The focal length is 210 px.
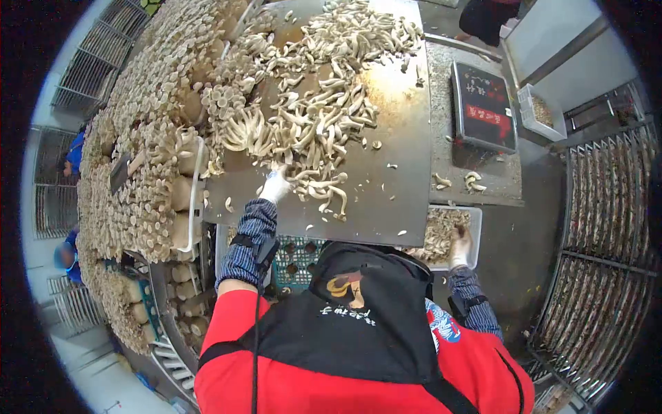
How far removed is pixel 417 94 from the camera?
0.647 meters

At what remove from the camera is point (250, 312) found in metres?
0.262

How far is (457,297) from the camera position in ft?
1.418

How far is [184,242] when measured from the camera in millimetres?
677

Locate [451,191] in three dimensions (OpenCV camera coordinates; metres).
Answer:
(0.458, -0.062, 0.808)

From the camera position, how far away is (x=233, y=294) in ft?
1.012

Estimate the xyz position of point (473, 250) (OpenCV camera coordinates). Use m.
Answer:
(0.865, 0.289, 1.185)

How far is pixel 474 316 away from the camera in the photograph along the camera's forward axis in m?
0.377

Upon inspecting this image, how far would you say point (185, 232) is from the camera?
2.220 ft

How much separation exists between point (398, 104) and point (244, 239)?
2.083 ft

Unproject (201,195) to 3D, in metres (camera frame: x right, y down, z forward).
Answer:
(-0.550, -0.043, 0.688)

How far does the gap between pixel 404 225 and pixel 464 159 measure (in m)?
0.442

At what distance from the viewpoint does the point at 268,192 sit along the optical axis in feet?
1.722

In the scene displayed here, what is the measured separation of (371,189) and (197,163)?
2.065ft

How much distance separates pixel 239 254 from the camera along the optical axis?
389 mm
